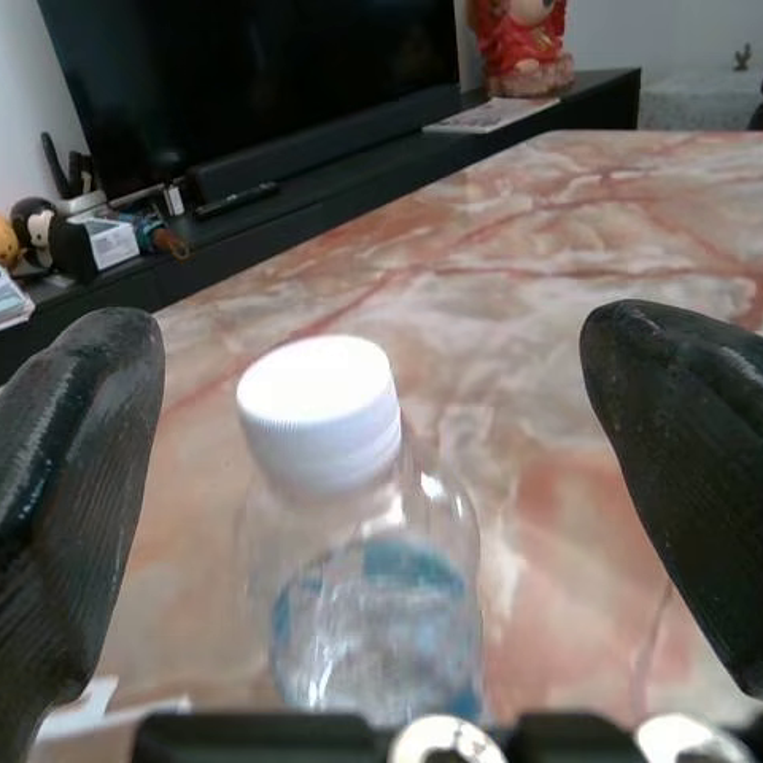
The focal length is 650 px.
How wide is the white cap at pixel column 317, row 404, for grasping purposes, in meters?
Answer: Approximately 0.028 m.
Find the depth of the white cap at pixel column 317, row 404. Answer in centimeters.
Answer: Approximately 10.8 cm.
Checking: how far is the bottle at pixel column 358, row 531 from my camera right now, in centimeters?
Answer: Approximately 11.7 cm.
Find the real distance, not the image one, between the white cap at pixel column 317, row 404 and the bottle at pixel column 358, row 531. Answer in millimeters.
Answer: Approximately 27 mm.
